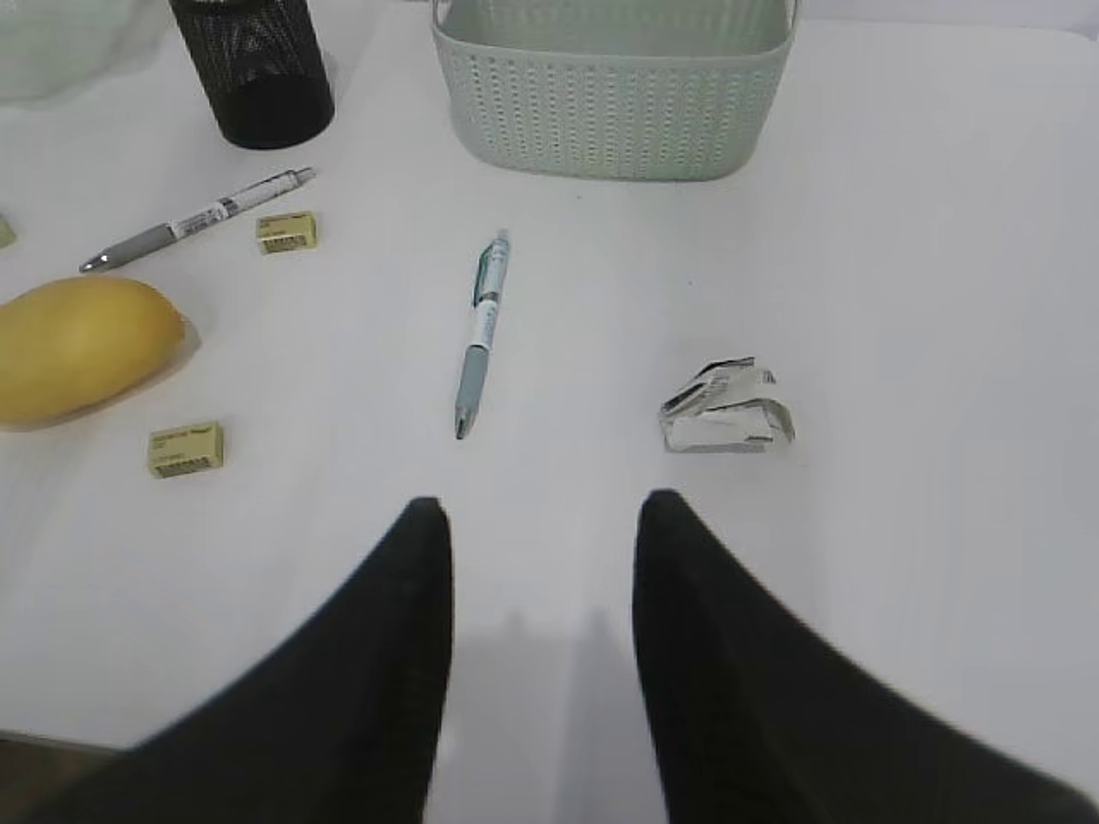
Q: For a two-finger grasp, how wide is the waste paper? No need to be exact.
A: 6 centimetres.
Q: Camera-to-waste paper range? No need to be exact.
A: 40 centimetres.
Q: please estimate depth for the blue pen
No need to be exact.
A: 44 centimetres.
